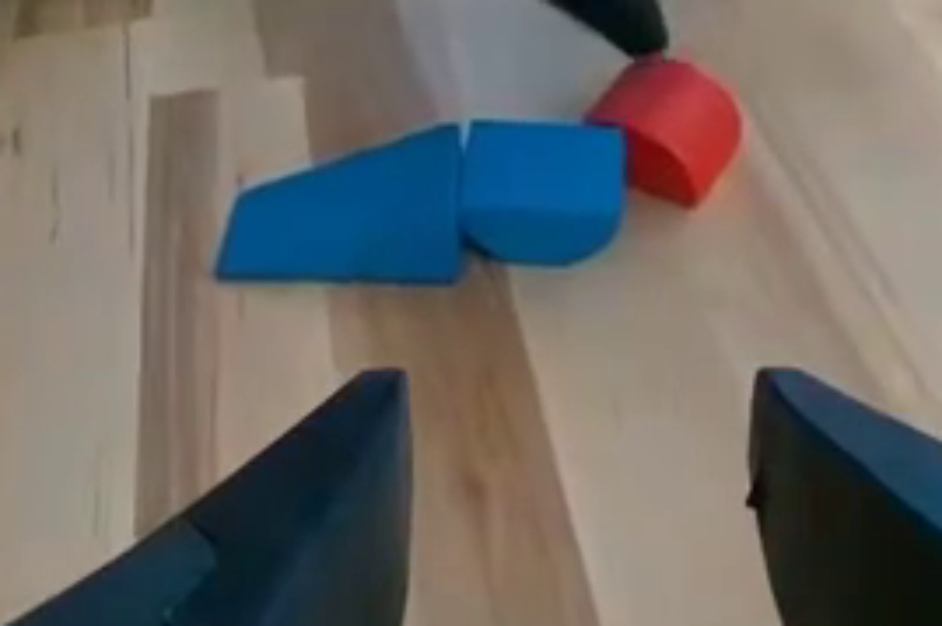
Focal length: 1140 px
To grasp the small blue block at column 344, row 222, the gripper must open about 0.030 metres.
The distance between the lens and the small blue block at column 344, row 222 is 0.272 metres.
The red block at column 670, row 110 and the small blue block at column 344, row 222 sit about 0.085 metres from each other.
